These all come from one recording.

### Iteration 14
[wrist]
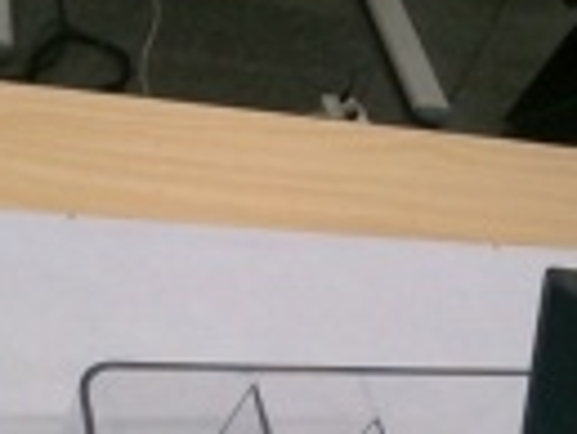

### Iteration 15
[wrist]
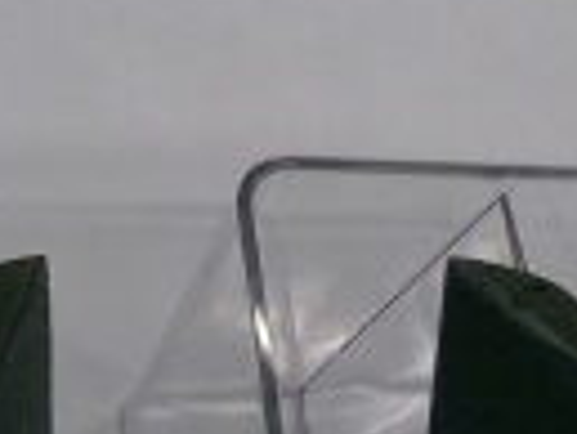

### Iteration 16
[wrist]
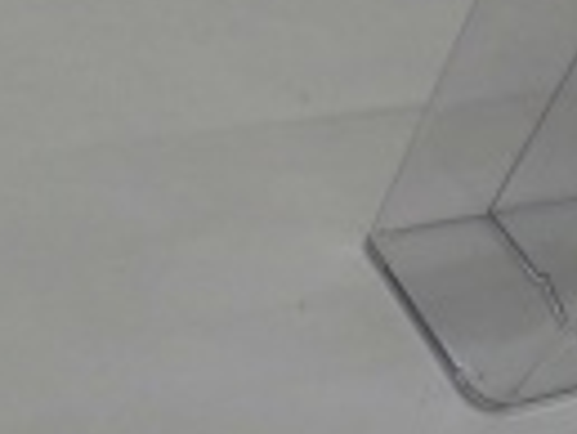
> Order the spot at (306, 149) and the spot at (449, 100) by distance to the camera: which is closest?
spot at (449, 100)
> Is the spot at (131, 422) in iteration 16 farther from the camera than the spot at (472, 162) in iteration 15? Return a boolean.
False
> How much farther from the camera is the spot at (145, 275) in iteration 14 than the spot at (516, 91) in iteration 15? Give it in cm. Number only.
7
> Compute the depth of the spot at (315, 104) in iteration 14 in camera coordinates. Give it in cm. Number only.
160
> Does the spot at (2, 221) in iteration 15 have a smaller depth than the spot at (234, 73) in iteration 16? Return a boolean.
True
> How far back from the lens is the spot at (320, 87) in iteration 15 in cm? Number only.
28
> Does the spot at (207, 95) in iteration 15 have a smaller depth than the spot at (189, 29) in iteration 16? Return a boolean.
True
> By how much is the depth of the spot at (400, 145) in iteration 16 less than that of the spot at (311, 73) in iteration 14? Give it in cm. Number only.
136
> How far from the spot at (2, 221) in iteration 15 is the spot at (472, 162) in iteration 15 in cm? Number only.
13
